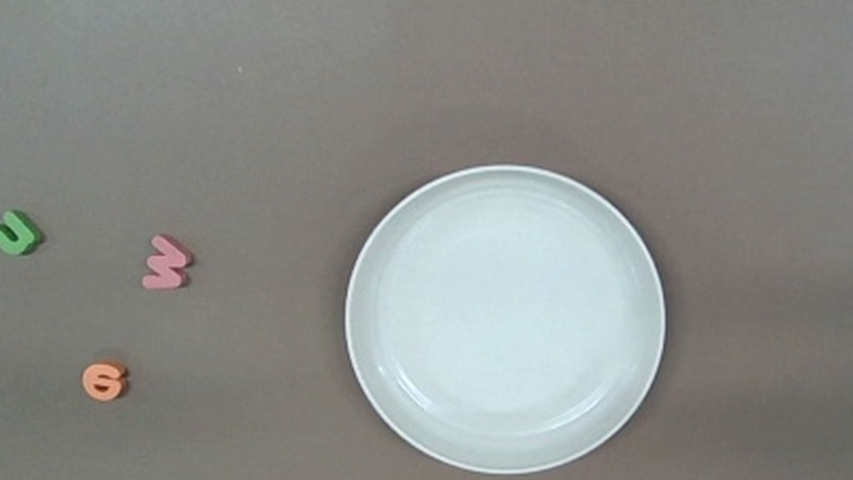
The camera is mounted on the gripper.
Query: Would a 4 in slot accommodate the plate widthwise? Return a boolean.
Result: False
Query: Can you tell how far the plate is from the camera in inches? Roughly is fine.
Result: 21 in.
